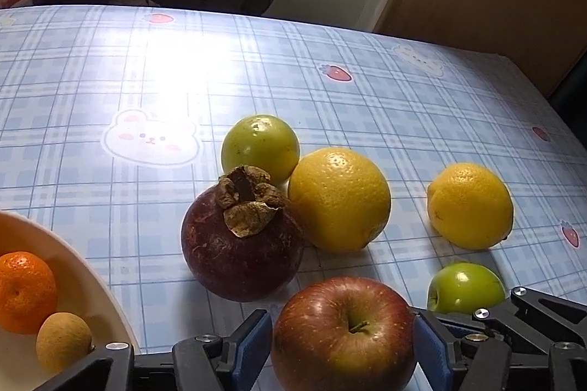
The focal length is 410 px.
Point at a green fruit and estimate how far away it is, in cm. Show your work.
Location: (261, 141)
Endpoints: (224, 140), (299, 154)
Apparent span = √((299 - 224)² + (154 - 140)²) = 76 px
Physical span ≈ 4.4 cm
Distance from the camera = focal length · physical span / apparent span = 410 · 4.4 / 76 = 23.7 cm
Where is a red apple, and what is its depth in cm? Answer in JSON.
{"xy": [344, 334], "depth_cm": 14.9}
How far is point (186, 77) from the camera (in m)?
0.29
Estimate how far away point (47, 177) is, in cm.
19.7
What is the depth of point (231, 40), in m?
0.34
